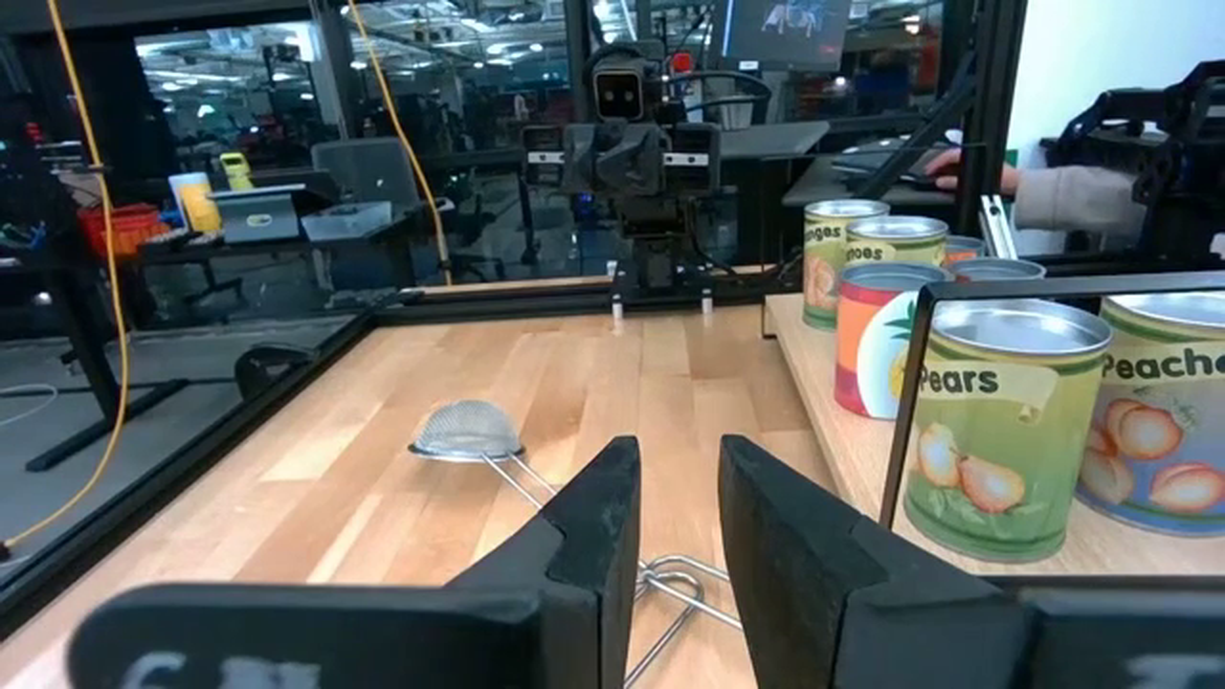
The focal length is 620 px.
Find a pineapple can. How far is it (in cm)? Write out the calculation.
Location: (883, 286)
Edges: (844, 405), (901, 263)
Span in the image = sqrt((901 - 844)^2 + (405 - 263)^2) = 153 px
Real span ≈ 9.9 cm
Distance from the camera = focal length * real span / span in the image = 620 * 9.9 / 153 = 40.1 cm
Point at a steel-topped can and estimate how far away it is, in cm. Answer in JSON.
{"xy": [900, 238], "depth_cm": 41.8}
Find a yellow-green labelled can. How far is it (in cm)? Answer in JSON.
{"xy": [831, 213], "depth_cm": 50.6}
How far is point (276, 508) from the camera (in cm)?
42.8
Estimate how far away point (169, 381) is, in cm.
301.4
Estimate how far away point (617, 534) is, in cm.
6.9
